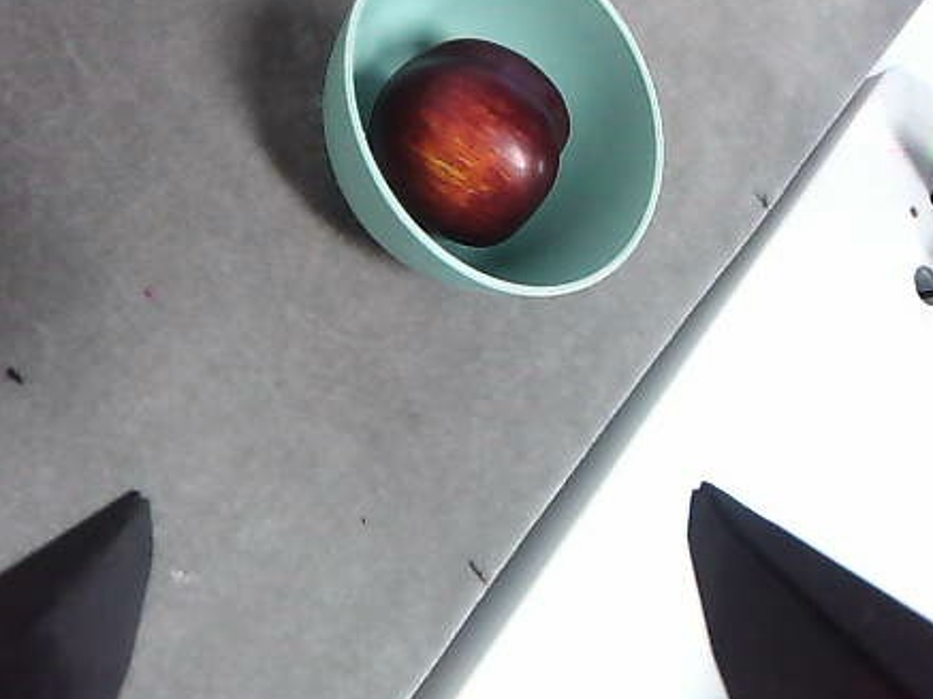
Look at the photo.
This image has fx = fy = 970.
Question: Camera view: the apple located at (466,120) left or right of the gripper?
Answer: right

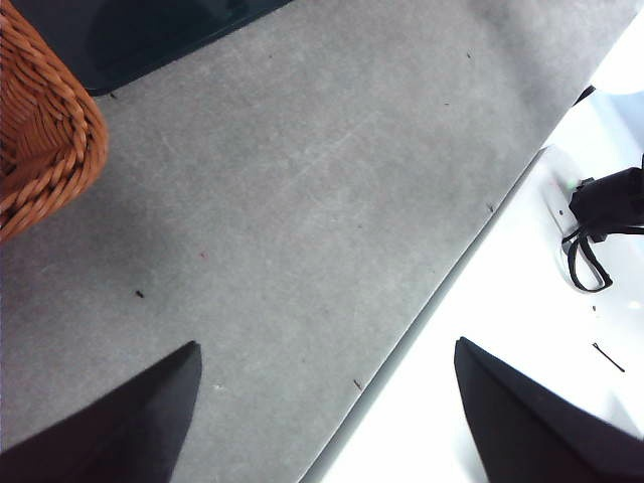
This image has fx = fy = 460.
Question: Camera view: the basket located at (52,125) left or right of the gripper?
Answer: left

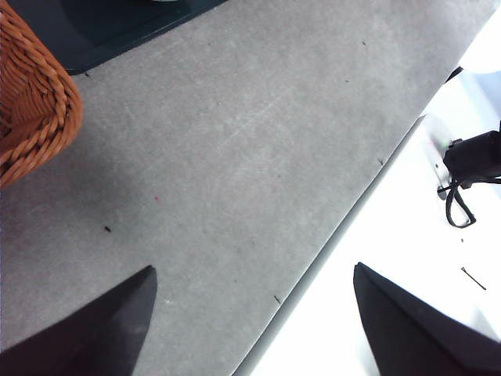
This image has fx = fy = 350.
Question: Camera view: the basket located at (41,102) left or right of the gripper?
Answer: left

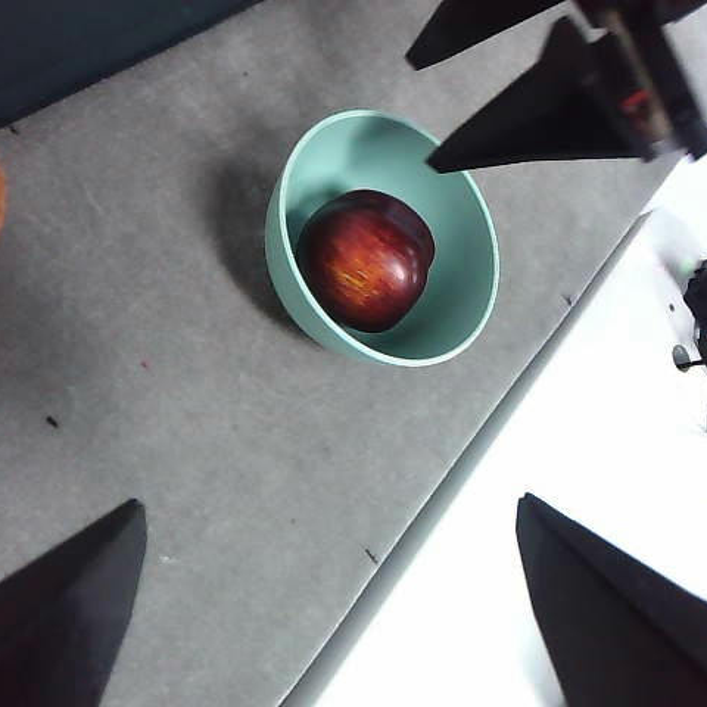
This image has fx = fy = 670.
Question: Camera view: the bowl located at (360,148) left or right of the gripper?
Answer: right

